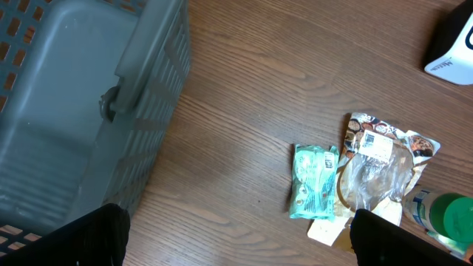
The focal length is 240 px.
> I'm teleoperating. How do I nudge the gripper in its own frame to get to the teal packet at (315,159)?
12.8 cm to the right, then 13.7 cm down, then 26.1 cm forward
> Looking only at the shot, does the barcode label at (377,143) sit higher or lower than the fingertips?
higher
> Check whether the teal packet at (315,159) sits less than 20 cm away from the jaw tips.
no
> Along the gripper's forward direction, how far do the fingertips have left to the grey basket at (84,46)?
33.2 cm
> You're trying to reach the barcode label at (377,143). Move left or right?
right
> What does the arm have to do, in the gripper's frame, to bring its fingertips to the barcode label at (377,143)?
22.5 cm to the right, then 11.1 cm down, then 26.7 cm forward
